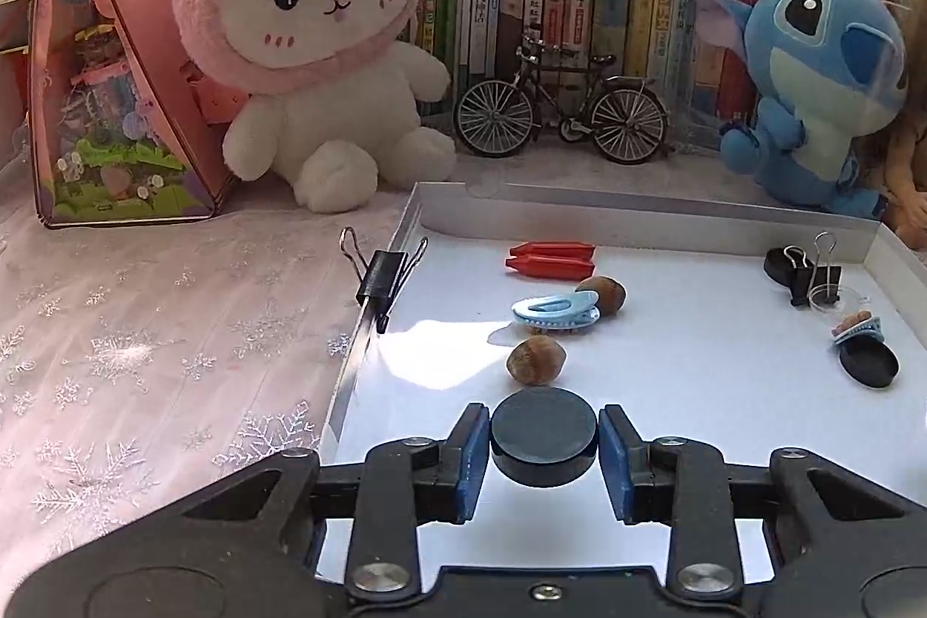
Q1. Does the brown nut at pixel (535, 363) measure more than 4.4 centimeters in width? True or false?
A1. False.

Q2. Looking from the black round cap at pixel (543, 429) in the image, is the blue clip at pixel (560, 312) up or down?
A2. Up.

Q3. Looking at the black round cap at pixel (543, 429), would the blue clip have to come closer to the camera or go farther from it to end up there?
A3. Closer.

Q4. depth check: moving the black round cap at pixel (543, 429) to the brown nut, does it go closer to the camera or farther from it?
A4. Farther.

